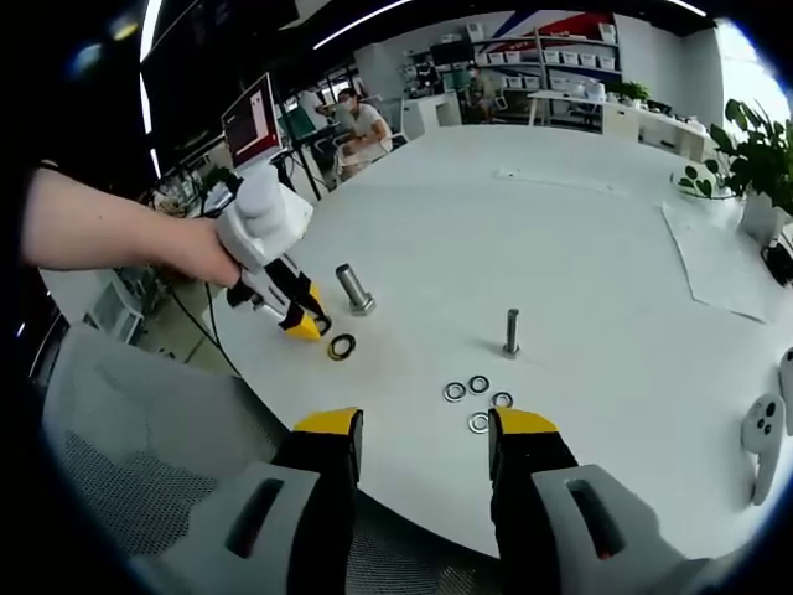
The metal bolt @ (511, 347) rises 5.9 cm from the table.
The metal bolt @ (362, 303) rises 6.7 cm from the table.
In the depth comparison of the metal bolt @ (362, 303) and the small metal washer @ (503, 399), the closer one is the small metal washer.
